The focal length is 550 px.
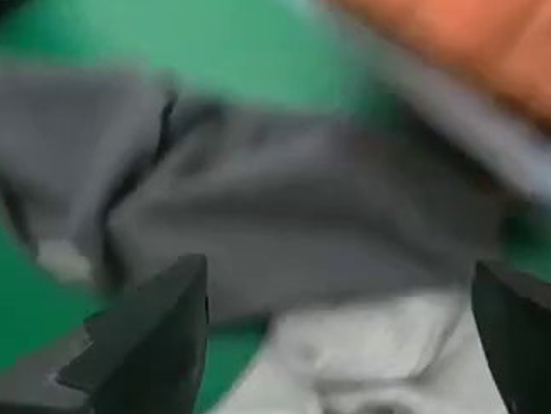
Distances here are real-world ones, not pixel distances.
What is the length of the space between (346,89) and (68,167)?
0.761ft

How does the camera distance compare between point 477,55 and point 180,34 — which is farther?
point 180,34

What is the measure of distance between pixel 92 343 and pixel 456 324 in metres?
0.31

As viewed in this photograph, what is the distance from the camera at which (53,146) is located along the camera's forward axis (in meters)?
0.45

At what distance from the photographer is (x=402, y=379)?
32.5 centimetres

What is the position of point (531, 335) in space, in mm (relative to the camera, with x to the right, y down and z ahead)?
(40, 20, 85)

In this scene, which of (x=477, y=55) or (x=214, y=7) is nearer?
(x=477, y=55)

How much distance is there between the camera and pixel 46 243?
0.46 m

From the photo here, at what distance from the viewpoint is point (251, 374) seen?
0.37 meters

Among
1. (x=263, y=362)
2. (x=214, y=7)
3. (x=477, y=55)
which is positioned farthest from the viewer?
(x=214, y=7)

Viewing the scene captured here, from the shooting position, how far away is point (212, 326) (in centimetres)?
39.6

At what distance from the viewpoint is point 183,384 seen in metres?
0.09

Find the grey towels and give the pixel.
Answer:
(253, 199)

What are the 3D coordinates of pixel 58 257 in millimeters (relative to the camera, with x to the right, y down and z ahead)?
(-176, 40, 451)

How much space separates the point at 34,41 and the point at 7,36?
0.144 feet

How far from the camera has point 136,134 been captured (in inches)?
17.01

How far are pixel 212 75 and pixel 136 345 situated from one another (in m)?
0.44

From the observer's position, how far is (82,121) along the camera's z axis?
452 mm
